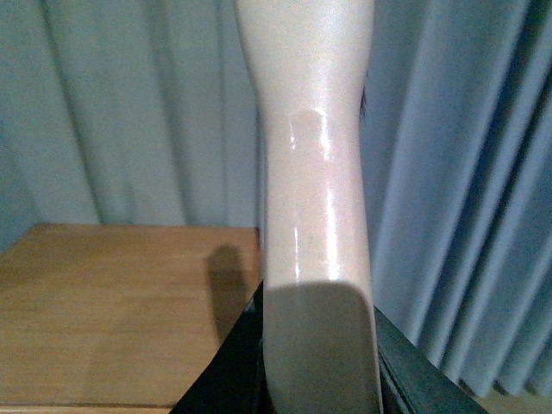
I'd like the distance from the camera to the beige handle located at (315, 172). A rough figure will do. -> 3 inches
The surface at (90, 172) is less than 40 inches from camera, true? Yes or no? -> Yes
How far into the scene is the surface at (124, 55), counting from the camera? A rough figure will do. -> 23 inches
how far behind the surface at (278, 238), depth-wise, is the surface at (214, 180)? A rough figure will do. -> 25 inches
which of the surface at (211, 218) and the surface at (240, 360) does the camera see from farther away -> The surface at (211, 218)
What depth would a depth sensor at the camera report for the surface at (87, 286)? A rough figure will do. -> 22 inches
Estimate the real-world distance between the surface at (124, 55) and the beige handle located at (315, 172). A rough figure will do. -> 25 inches
